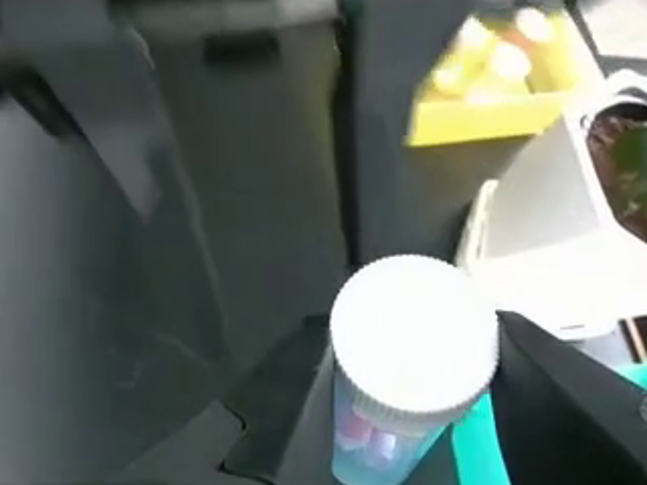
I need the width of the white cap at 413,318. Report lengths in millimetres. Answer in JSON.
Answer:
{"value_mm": 24}
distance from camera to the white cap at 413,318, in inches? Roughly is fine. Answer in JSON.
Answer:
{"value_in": 4}
